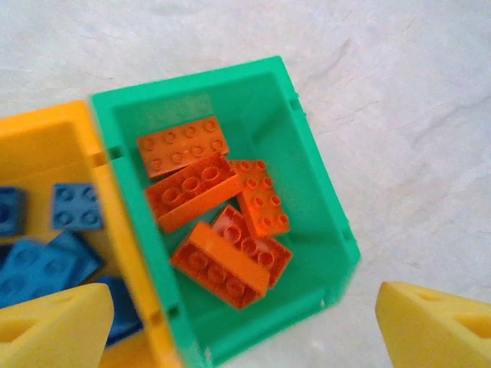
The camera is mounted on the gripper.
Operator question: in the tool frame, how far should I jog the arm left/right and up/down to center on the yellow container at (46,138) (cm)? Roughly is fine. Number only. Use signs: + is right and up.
-11, 2

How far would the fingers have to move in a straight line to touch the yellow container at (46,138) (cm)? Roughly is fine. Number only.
15

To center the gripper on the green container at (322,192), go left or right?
right

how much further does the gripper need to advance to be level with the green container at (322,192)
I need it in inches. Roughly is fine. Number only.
4

